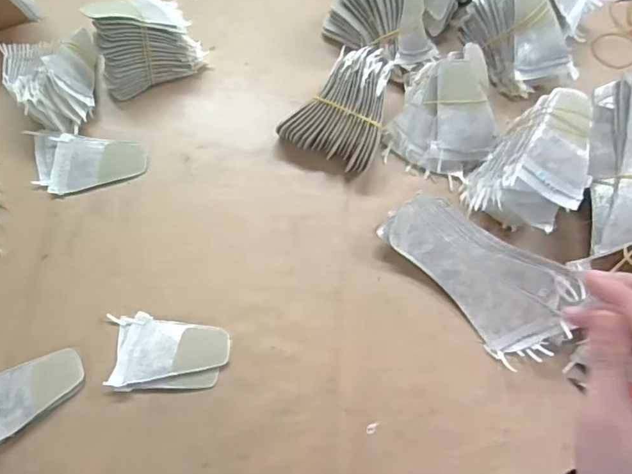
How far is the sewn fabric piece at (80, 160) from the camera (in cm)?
50.8
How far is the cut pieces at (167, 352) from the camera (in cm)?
43.8
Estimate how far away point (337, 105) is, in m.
0.460
